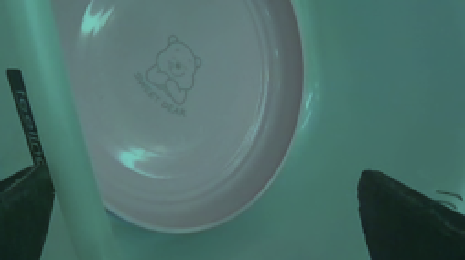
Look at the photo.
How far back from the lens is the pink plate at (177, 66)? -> 33.5 cm
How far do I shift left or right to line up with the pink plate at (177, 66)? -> left by 2.0 cm
